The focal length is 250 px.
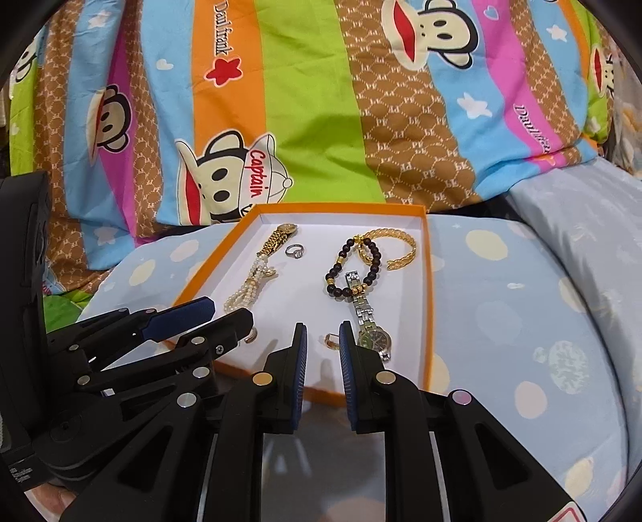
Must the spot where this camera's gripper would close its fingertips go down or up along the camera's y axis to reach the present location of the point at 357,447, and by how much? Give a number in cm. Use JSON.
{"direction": "down", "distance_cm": 6.8}

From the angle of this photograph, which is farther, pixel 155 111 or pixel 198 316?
pixel 155 111

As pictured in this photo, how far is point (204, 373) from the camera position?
0.081 meters

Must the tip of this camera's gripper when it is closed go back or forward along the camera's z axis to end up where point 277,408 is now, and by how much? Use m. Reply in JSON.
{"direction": "back", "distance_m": 0.060}

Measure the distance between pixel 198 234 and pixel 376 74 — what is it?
0.383 m

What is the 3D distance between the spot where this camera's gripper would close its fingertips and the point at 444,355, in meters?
0.091

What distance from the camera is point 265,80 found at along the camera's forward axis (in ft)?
1.052

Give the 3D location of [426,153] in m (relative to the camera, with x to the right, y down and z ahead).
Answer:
(0.143, -0.160, 0.294)

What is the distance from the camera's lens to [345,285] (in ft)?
0.722

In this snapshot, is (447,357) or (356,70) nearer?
(447,357)

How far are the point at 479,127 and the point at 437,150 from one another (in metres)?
0.109

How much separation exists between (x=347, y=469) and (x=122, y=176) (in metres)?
0.674

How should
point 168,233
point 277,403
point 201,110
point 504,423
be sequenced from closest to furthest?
1. point 277,403
2. point 504,423
3. point 201,110
4. point 168,233

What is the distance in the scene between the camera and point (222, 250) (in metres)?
0.252

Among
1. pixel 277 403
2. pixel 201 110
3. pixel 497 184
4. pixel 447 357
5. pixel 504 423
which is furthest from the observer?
pixel 201 110

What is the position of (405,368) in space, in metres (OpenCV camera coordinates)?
(0.056, 0.066, 0.153)

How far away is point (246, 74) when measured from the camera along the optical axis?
0.316 m

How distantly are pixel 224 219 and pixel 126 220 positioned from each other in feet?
0.993

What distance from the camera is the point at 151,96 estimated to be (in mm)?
312

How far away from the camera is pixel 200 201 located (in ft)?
1.253

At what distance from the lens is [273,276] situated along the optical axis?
244 mm

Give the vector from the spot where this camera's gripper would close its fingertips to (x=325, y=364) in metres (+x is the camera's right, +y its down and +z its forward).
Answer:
(0.001, 0.030, 0.039)

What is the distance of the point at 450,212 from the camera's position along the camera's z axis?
315 mm

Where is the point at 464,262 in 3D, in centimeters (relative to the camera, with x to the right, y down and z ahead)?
(13.8, -0.7, 21.5)

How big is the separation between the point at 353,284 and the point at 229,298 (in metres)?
0.112

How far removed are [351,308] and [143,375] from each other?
0.159 meters

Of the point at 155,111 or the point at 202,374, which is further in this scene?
the point at 155,111
